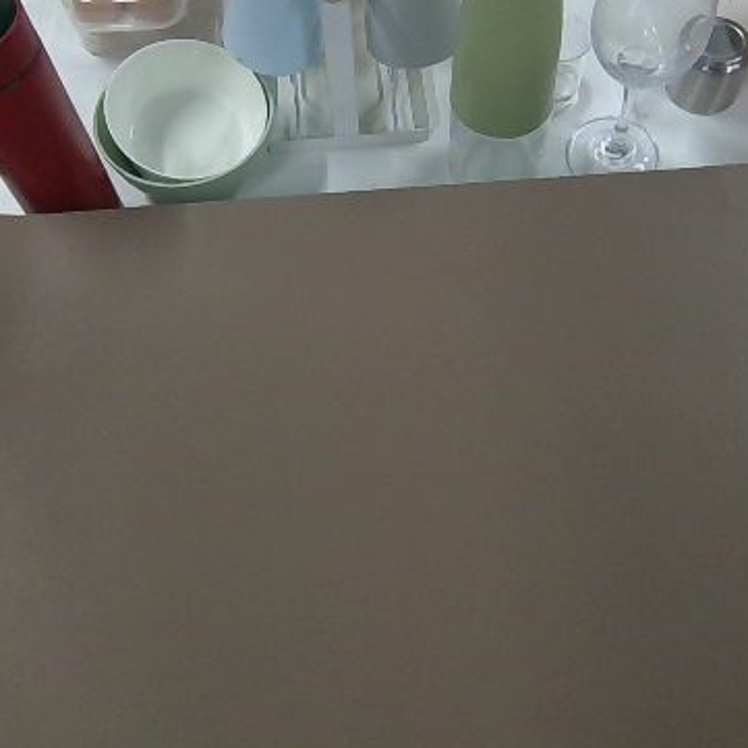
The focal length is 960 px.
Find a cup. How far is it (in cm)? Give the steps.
Pixel: (274, 13)
Edges: (226, 0), (318, 0)
Size in pixels = 318 - 226 = 92 px
Real size ≈ 6.6 cm
Depth = focal length * real size / size in pixels = 960 * 6.6 / 92 = 68.9 cm
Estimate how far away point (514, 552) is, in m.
0.51
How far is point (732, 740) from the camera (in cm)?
46.3
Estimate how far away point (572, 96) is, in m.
0.76
